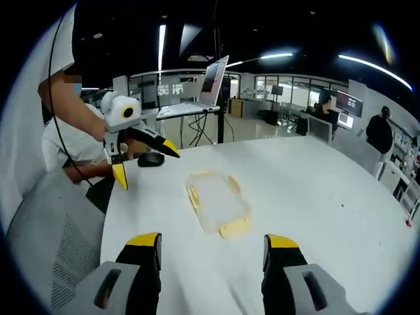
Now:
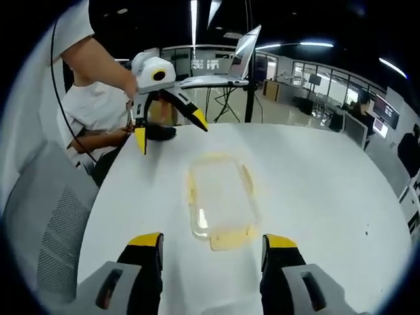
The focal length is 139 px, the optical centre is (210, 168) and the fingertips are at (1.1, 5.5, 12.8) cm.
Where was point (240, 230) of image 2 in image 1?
[240, 220]
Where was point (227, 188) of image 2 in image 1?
[220, 194]
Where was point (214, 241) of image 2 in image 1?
[223, 231]
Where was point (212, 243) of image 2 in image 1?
[222, 233]
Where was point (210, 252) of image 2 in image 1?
[220, 240]
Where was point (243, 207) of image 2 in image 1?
[236, 205]
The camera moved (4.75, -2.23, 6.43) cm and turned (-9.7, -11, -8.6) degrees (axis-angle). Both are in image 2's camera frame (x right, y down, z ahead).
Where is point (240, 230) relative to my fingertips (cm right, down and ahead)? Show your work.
In image 1: (240, 220)
Lens distortion: small
With the camera's turn undone = (240, 220) rotated by (9.7, 11, 8.6) degrees = (260, 202)
Parallax in y = 202 - 230 = -28 px
Pixels from centre = 202 - 168 = 34 px
Depth = (focal length * move down - pixels from centre * move ahead) / parallax = (139 * (-2.23) - 34 * 6.43) / (-28) = (-309.97 - 218.62) / (-28) = -528.59 / (-28) = 18.9 cm
Right of the camera ~ 4.5 cm
Down from the camera ~ 9.3 cm
From the fingertips = (right, down, depth) - fingertips = (4.5, 9.3, 18.9) - (1.1, 5.5, 12.8) = (3.4, 3.8, 6.1) cm
Is that point where the fingertips would close? no
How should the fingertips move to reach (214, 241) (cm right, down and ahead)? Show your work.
In image 1: (223, 231)
Lens distortion: small
With the camera's turn undone = (223, 231) rotated by (9.7, 11, 8.6) degrees = (241, 209)
Parallax in y = 209 - 241 = -32 px
Pixels from centre = 209 - 168 = 41 px
Depth = (focal length * move down - pixels from centre * move ahead) / parallax = (139 * (-2.23) - 41 * 6.43) / (-32) = (-309.97 - 263.63) / (-32) = -573.6 / (-32) = 17.9 cm
Right of the camera ~ 0.5 cm
Down from the camera ~ 10.4 cm
From the fingertips = (right, down, depth) - fingertips = (0.5, 10.4, 17.9) - (1.1, 5.5, 12.8) = (-0.6, 4.9, 5.1) cm
Is that point where the fingertips would close? no
